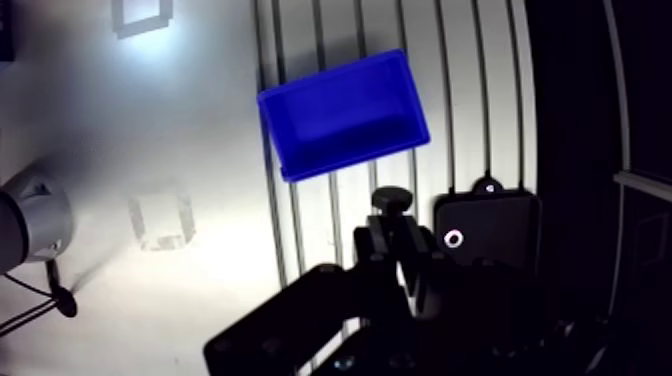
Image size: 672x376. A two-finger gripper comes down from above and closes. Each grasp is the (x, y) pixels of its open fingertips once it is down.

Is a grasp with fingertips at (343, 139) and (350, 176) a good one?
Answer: Yes

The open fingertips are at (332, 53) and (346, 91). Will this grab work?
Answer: Yes

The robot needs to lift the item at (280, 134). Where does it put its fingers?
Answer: [[351, 181], [368, 126]]

